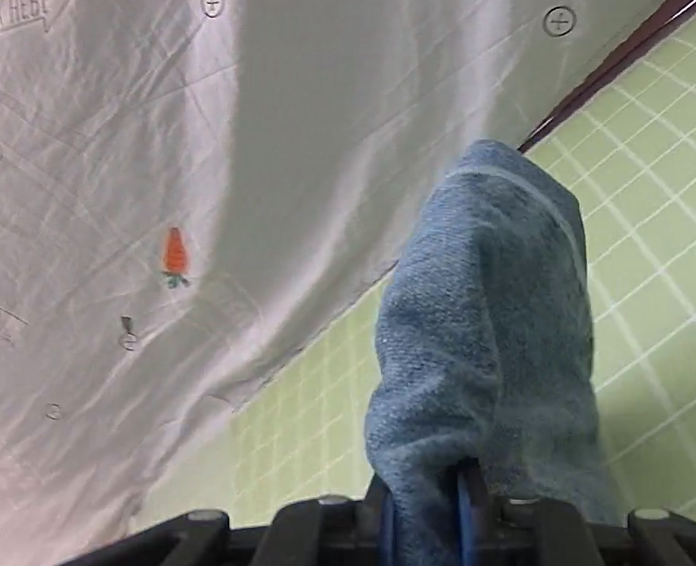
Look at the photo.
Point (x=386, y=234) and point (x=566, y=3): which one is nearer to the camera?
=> Point (x=566, y=3)
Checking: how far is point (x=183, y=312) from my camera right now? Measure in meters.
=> 0.650 meters
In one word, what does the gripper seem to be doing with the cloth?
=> Holding
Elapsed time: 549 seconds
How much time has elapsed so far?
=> So far, 549 seconds have elapsed.
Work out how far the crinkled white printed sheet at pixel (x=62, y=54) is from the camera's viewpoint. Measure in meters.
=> 0.483 meters
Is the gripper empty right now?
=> No, it's holding fabric.
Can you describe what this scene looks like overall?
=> A gripper at the bottom of the view is holding a bunched piece of blue denim-like fabric. Behind it is a green surface with a grid of pale lines, and a wrinkled whitish sheet with small printed designs, including an orange carrot, fills the upper left.
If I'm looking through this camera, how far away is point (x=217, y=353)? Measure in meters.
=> 0.683 meters
